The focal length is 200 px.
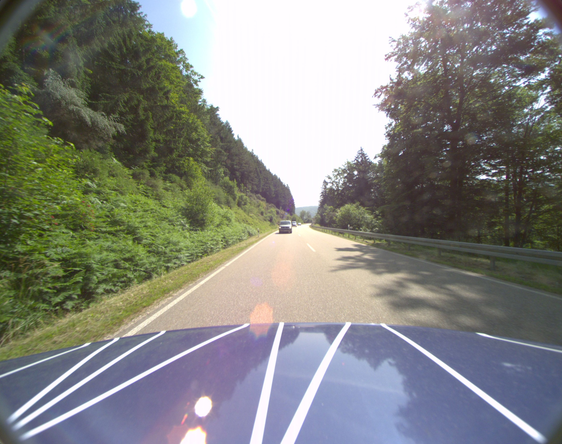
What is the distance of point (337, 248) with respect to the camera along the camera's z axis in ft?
41.1

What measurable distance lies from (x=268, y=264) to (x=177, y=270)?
144 inches

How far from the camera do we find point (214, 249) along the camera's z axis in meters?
12.3

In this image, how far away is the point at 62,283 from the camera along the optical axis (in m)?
4.30

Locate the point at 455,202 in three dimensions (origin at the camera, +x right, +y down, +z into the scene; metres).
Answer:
(17.11, -2.14, 19.44)

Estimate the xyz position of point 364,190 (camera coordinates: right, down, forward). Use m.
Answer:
(25.78, -10.44, 61.93)

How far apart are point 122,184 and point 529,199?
50.6 metres

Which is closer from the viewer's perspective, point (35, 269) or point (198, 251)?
point (35, 269)

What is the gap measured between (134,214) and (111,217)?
246 cm

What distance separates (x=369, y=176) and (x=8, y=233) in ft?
222

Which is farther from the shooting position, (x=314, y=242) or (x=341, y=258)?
(x=314, y=242)

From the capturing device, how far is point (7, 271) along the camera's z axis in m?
3.72

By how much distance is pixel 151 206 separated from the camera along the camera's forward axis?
1170 cm

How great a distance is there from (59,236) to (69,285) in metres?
1.37

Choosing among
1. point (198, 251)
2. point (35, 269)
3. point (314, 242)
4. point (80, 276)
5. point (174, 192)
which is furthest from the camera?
point (174, 192)

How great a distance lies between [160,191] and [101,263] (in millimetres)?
11534

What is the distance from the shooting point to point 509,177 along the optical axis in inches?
1253

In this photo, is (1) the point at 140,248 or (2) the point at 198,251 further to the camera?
(2) the point at 198,251

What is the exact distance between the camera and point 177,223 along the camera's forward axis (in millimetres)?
12516

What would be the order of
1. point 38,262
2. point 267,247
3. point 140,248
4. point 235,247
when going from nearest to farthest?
point 38,262 < point 140,248 < point 267,247 < point 235,247

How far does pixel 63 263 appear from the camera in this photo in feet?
14.7

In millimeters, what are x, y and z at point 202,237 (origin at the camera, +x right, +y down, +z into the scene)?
(-5302, 850, 13080)

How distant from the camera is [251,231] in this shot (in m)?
26.1
